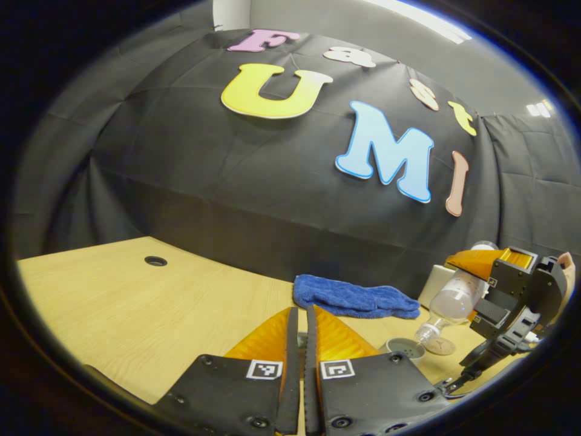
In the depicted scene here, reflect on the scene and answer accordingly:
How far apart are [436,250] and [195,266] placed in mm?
816

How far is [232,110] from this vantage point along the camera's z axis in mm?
488

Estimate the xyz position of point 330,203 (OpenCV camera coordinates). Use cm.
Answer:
(11.2, -4.6, 53.6)

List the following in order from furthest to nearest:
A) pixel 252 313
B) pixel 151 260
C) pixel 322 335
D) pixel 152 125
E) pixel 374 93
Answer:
pixel 374 93 > pixel 152 125 > pixel 151 260 > pixel 252 313 > pixel 322 335

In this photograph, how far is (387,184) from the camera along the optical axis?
0.552m

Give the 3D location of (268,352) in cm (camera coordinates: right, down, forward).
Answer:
(-1.2, 7.4, 7.2)

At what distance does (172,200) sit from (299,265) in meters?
0.430

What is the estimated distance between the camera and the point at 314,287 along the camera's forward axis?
472 millimetres

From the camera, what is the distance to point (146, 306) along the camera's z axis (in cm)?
19.6

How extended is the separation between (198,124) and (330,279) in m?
0.672

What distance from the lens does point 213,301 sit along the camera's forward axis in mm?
301

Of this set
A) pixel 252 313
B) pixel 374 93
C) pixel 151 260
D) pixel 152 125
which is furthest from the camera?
pixel 374 93

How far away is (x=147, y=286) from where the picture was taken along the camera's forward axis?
249mm

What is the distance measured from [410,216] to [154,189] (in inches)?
32.50

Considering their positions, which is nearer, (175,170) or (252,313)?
(252,313)

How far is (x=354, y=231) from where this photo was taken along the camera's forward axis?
1.782 ft

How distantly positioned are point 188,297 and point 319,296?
0.269 m

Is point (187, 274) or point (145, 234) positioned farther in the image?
point (145, 234)

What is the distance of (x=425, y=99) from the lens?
60.0 cm

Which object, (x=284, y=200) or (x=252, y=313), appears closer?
(x=252, y=313)

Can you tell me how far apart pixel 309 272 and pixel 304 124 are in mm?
507

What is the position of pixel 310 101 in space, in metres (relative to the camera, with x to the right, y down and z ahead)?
(0.058, -0.433, 0.523)

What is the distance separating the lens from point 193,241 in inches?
20.26
